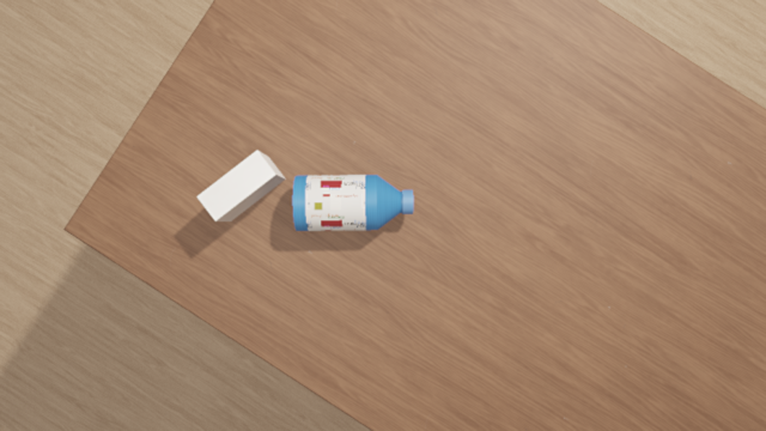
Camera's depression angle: 89 deg
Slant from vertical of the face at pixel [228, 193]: 90 deg
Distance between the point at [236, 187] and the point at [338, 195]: 11.8 cm
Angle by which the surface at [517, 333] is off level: 0 deg
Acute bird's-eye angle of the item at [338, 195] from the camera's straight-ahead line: 90 deg
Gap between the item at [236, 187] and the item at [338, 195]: 1.8 cm
